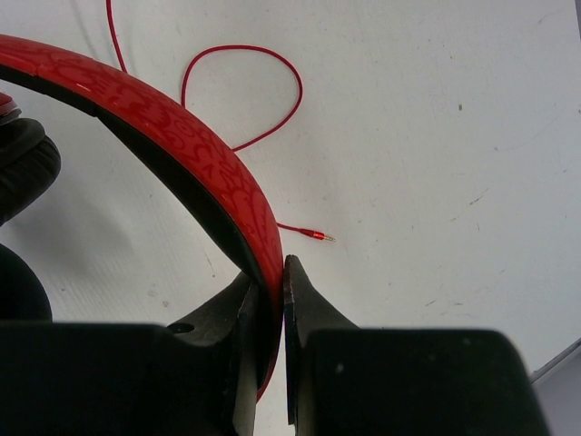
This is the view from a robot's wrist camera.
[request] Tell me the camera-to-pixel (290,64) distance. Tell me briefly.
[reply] The depth of pixel (290,64) is 33.2 cm.
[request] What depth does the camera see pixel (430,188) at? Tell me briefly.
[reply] The z-distance from the camera to pixel (430,188) is 40.2 cm.
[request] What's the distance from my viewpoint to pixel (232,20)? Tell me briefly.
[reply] Relative to the camera, pixel (232,20) sits at a depth of 31.0 cm.
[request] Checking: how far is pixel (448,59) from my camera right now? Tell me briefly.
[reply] In camera coordinates, pixel (448,59) has a depth of 39.2 cm.
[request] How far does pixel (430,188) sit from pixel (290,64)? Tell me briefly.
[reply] In the real scene, pixel (290,64) and pixel (430,188) are separated by 20.5 cm, point to point.
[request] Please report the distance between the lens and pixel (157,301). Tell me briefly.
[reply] The depth of pixel (157,301) is 31.4 cm.
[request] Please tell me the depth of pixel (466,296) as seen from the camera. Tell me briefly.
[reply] Seen from the camera, pixel (466,296) lies at a depth of 43.9 cm.
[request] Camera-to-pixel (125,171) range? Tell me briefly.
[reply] Looking through the camera, pixel (125,171) is about 29.4 cm away.
